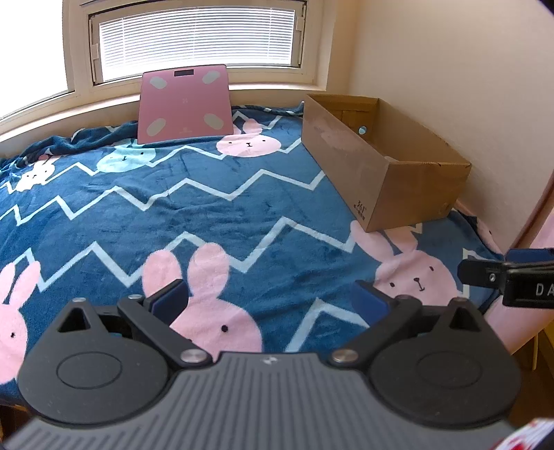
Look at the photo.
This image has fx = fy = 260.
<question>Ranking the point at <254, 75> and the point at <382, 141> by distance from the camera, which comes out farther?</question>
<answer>point at <254, 75></answer>
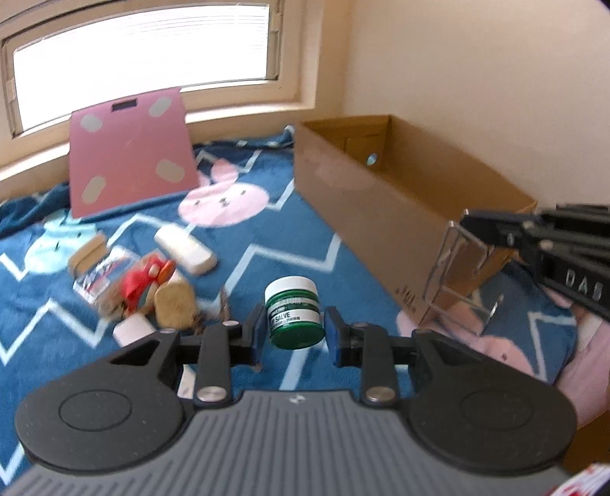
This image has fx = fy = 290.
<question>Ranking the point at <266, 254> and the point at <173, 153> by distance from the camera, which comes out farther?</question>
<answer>point at <173, 153></answer>
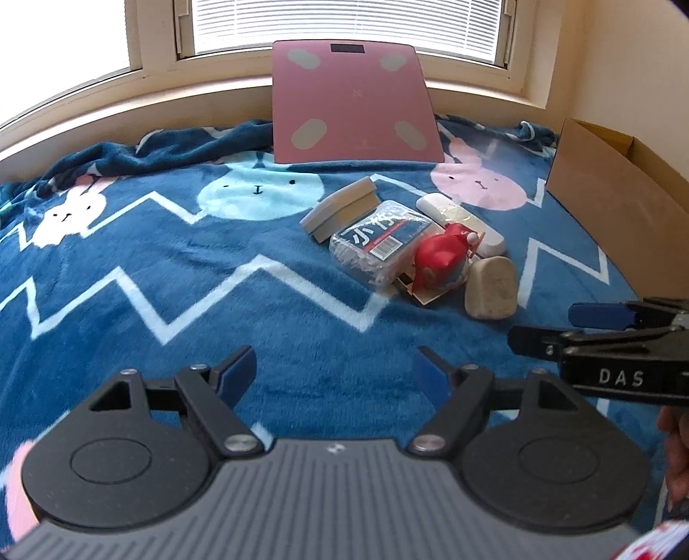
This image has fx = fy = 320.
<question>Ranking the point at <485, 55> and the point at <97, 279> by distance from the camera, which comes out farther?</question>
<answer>point at <485, 55></answer>
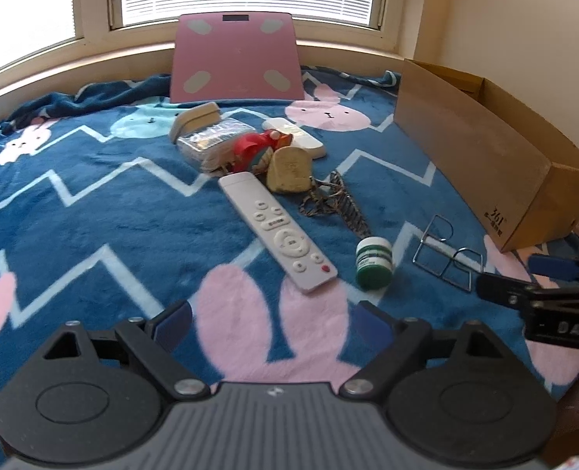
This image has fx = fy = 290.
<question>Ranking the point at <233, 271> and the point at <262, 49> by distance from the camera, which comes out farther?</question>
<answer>point at <262, 49></answer>
